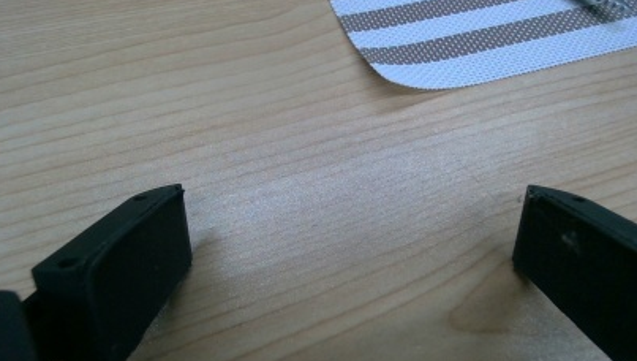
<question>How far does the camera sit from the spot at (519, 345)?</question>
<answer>8.8 centimetres.</answer>
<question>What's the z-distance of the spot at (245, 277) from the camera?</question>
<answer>9.6 centimetres.</answer>
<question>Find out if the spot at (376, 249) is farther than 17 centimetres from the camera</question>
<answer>No.</answer>
